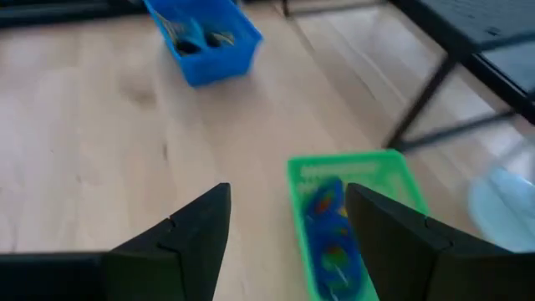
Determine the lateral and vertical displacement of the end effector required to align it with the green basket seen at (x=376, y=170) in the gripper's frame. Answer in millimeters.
98 mm right, 58 mm down
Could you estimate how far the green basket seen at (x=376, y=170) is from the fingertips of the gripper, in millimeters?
187 mm
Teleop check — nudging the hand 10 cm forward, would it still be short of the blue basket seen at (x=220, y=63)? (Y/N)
Y
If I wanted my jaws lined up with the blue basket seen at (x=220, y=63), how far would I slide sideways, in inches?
2.8 in left
